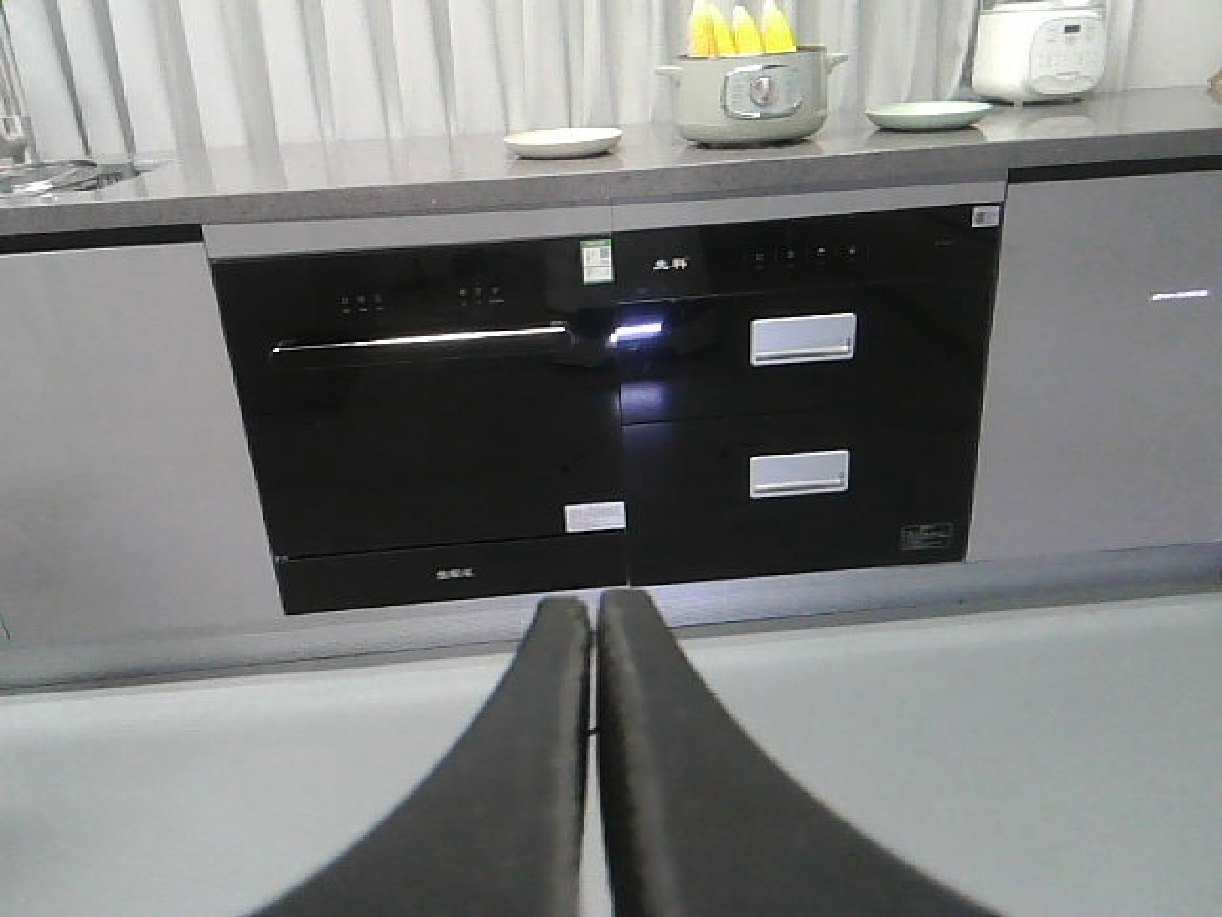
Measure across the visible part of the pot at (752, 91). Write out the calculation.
True size ≈ 12.6 cm
Opposite edges: (750, 56), (757, 144)
Size in the image = √((757 - 750)² + (144 - 56)²) = 88 px
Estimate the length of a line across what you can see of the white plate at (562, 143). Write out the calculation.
True size ≈ 17.8 cm
Opposite edges: (505, 143), (617, 143)
Size in the image = 617 - 505 = 112 px
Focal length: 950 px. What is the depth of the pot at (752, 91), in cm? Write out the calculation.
Distance from the camera = focal length · true size / size in the image = 950 · 12.6 / 88 = 136.0 cm
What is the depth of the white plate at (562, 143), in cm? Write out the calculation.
Distance from the camera = focal length · true size / size in the image = 950 · 17.8 / 112 = 151.0 cm
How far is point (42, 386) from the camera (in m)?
1.425
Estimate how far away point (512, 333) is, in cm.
143.4
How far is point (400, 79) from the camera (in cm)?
189.1
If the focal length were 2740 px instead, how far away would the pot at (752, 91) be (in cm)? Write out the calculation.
Distance from the camera = focal length · true size / size in the image = 2740 · 12.6 / 88 = 392.3 cm
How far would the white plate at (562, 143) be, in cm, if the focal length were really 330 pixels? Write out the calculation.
Distance from the camera = focal length · true size / size in the image = 330 · 17.8 / 112 = 52.4 cm
